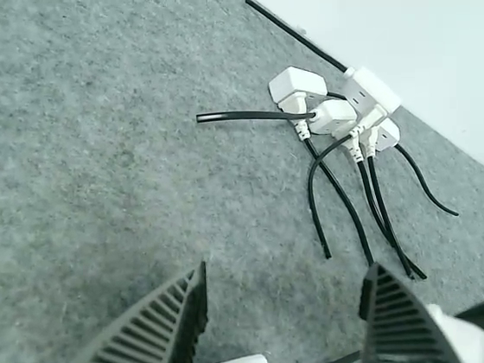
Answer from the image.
<question>What would you say the width of the plug seen at (336, 116) is, in millimetres?</question>
<answer>Something like 31 mm.</answer>
